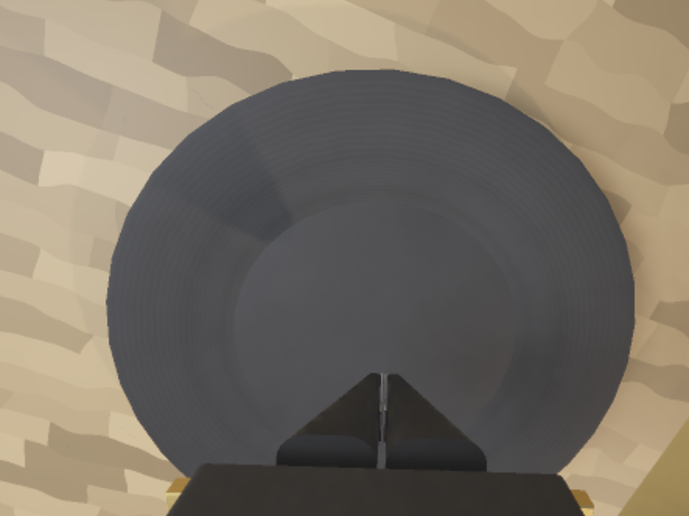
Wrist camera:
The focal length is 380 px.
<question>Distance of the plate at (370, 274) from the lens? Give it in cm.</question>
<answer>18.8 centimetres, roughly.</answer>
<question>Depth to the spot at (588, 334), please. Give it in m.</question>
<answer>Approximately 0.178 metres.</answer>
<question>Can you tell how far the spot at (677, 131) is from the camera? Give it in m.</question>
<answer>Looks like 0.158 metres.</answer>
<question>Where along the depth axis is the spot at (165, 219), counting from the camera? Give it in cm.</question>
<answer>17.8 centimetres.</answer>
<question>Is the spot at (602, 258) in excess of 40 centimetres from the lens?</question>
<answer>no</answer>
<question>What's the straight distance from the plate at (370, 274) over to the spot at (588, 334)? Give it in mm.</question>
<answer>About 115 millimetres, straight-line.</answer>
